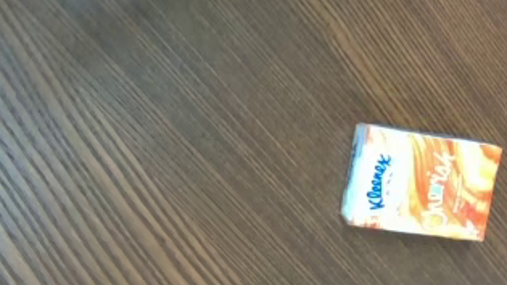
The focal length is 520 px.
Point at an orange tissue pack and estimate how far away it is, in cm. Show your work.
Position in the image: (422, 176)
Edges: (350, 173), (492, 196)
Span in the image = √((492 - 350)² + (196 - 173)²) = 144 px
Actual span ≈ 7.3 cm
Distance = focal length × actual span / span in the image = 520 × 7.3 / 144 = 26.4 cm
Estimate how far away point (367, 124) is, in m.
0.289
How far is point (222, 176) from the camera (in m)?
0.284
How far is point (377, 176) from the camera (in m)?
0.263
